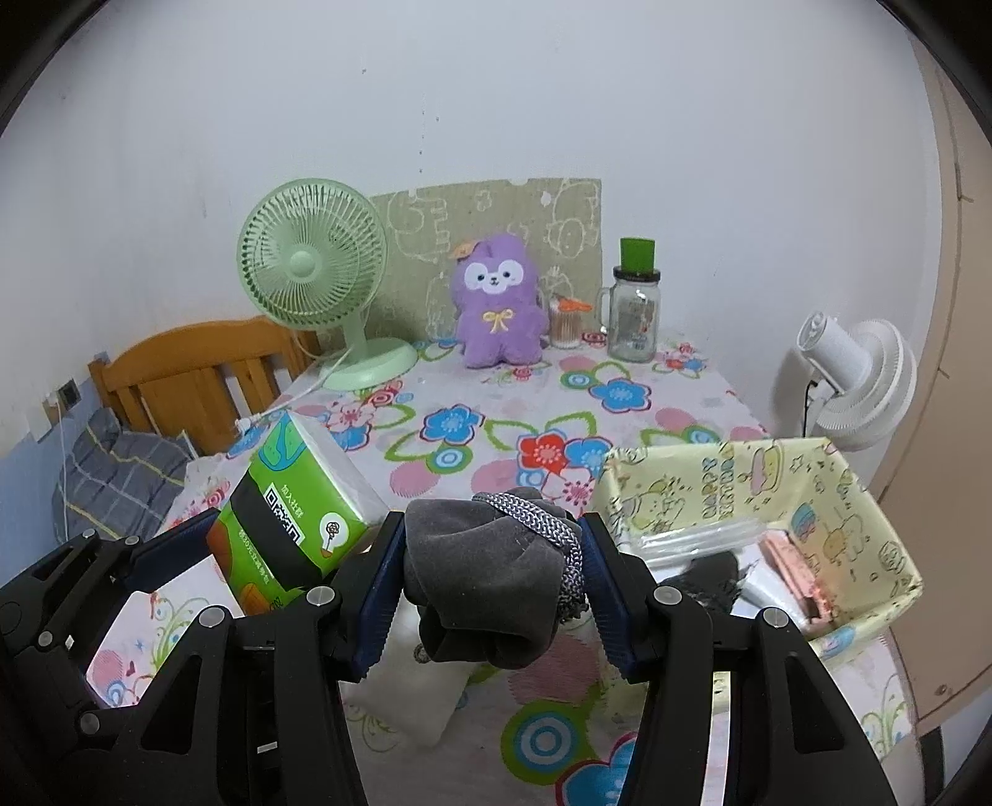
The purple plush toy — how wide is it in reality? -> 12.7 centimetres
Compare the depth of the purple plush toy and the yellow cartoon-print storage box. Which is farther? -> the purple plush toy
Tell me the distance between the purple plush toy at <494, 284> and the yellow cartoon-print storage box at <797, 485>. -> 47.6 centimetres
